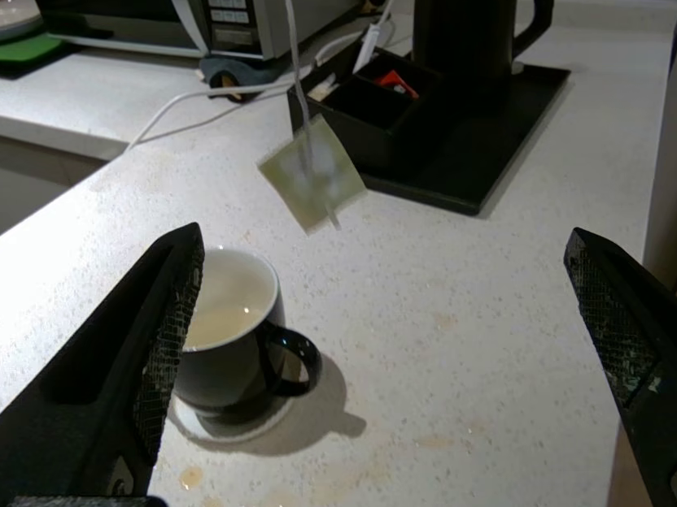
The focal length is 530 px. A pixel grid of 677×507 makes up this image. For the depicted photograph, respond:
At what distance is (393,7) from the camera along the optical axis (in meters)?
0.996

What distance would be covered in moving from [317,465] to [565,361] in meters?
0.194

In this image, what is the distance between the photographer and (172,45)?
2.910ft

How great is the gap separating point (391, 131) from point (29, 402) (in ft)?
1.608

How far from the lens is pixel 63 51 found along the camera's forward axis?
3.389 ft

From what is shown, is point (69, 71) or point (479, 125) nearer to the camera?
point (479, 125)

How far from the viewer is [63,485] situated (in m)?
0.068

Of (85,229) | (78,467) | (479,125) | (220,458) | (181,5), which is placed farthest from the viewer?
(181,5)

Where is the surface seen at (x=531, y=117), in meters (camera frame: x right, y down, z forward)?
(0.237, -0.168, 0.646)

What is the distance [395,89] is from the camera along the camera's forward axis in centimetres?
64.0

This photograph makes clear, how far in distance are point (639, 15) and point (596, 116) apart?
1.210 feet

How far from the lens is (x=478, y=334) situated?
0.411 m

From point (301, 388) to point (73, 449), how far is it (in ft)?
0.912

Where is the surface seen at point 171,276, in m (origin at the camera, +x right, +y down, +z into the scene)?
(-0.035, 0.005, 0.112)

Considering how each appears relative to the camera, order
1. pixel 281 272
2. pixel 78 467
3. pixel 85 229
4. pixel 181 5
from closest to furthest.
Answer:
pixel 78 467 → pixel 281 272 → pixel 85 229 → pixel 181 5

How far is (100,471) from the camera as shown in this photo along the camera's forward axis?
7.5 cm

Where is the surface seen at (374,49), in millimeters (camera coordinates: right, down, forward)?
(46, -252, 655)

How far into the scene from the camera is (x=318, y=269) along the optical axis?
489mm

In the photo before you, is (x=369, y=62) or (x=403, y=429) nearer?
(x=403, y=429)

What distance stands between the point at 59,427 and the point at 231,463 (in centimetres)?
29.4

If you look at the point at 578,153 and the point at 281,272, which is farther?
the point at 578,153

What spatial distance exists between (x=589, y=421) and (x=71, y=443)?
0.352 meters

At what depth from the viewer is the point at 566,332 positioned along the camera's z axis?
1.324 feet
